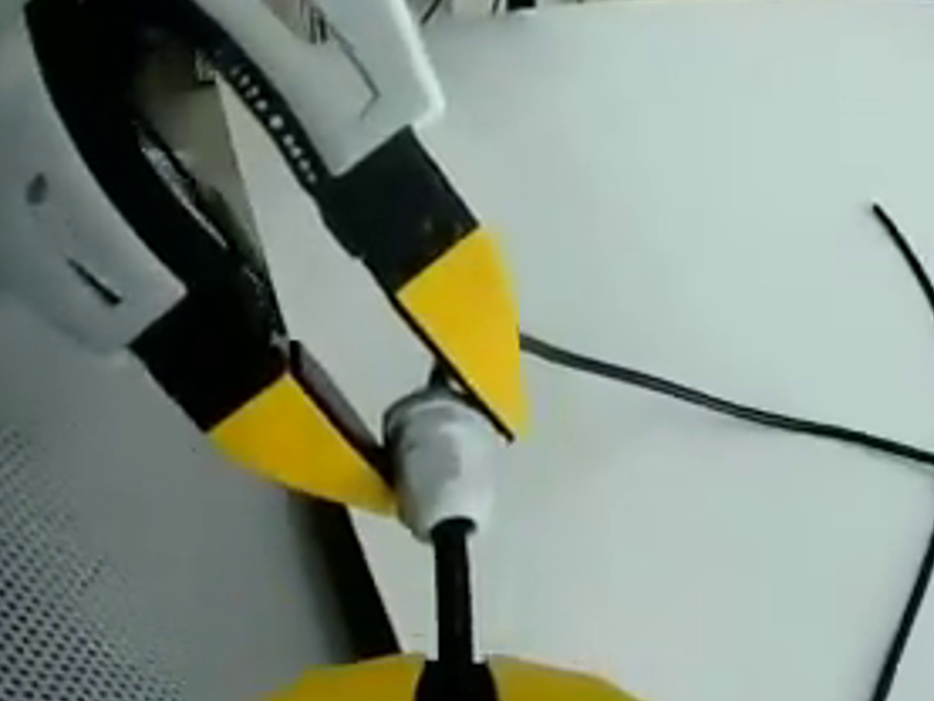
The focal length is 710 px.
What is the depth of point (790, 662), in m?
0.264
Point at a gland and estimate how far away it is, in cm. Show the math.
Position in the image: (440, 466)
Opposite edges: (395, 471), (504, 451)
Size in pixels = √((504 − 395)² + (471 − 451)²) = 111 px
Actual size ≈ 2.3 cm
Depth = focal length × actual size / size in pixels = 710 × 2.3 / 111 = 14.7 cm
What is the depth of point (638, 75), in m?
0.553
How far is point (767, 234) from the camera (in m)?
0.432
